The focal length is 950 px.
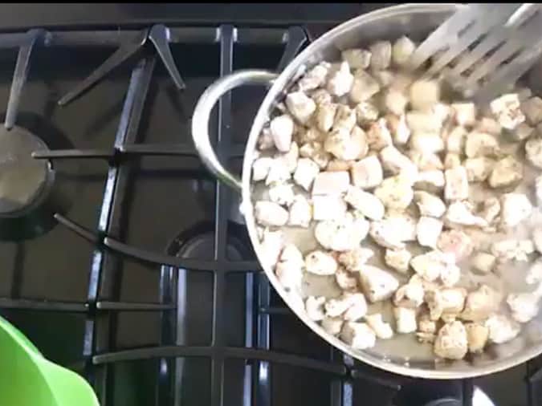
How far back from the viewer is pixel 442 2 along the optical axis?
0.56 m

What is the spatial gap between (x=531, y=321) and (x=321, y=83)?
19 cm

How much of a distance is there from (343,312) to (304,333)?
0.13ft

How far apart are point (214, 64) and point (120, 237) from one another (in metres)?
0.13

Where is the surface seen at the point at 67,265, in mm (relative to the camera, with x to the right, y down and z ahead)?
(-130, 40, 608)

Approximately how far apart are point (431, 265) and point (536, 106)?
117 millimetres

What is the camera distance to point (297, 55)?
1.89ft

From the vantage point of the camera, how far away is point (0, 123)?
2.02 ft

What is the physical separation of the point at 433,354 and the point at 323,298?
8 centimetres

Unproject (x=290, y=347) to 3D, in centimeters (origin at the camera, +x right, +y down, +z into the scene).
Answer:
(1, 9, 60)

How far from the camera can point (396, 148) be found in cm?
58

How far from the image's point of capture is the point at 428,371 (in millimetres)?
556

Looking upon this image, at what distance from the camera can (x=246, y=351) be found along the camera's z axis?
57cm

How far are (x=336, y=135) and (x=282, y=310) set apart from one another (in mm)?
115

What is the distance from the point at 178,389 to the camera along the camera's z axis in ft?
1.93

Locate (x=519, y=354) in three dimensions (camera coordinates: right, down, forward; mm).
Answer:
(147, 90, 562)

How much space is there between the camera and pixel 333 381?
582mm

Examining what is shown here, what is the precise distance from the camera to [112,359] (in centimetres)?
58
